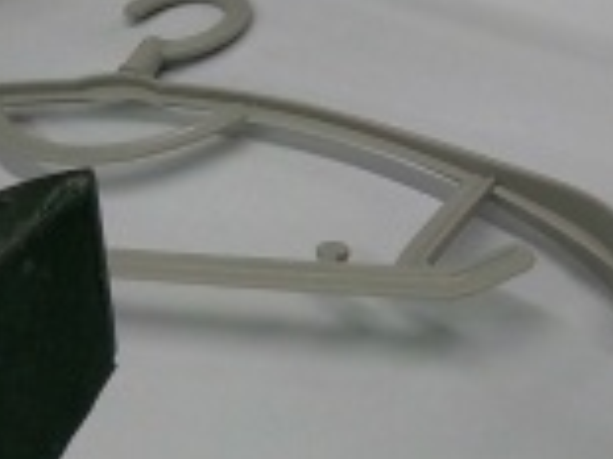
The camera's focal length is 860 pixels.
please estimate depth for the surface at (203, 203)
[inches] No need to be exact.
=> Approximately 12 inches.
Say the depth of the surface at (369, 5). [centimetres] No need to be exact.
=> Approximately 38 centimetres.
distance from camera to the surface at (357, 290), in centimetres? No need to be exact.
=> Approximately 25 centimetres.
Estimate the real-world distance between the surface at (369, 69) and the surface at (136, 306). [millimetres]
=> Approximately 134 millimetres.
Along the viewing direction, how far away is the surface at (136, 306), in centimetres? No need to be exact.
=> Approximately 29 centimetres.
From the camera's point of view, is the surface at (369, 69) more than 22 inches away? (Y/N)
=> N.
